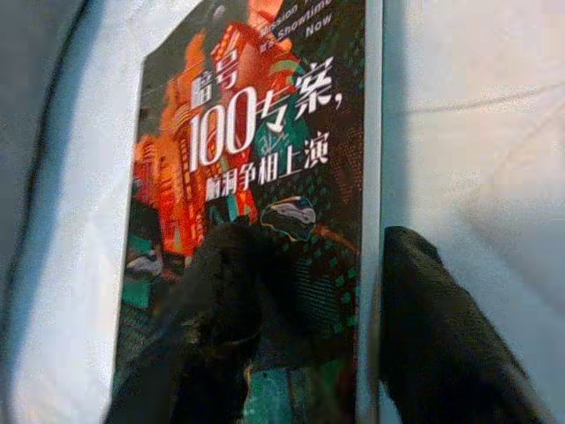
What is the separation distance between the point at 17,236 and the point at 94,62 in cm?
13.0

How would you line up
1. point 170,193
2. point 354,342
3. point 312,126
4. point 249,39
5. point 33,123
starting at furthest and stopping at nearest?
1. point 33,123
2. point 170,193
3. point 249,39
4. point 312,126
5. point 354,342

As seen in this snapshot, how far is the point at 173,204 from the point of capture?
0.519ft

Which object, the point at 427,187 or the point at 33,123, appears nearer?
the point at 427,187

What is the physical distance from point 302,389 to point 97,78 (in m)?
0.230

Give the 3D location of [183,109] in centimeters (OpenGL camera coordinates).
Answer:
(-4.5, 4.6, -16.3)

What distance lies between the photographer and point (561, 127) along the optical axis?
99 millimetres

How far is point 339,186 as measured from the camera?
0.317 ft

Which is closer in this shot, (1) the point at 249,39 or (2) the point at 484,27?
(2) the point at 484,27

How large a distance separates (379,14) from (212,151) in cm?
7.6

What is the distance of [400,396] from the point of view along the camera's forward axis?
71mm

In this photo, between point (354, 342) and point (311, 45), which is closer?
point (354, 342)

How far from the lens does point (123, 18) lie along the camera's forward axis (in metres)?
0.231

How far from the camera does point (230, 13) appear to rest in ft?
0.500

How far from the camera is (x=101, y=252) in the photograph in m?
0.192

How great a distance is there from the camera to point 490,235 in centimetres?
10.1

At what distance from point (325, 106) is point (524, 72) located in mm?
61

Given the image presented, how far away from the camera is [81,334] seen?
189 mm

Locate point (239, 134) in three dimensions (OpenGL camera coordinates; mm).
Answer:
(-15, 27, -132)

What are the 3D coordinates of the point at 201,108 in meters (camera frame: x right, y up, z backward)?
(-0.034, 0.043, -0.152)

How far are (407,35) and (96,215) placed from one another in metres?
0.179

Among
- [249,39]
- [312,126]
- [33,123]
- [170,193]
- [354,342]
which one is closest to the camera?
[354,342]

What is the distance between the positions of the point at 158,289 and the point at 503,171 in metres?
0.138
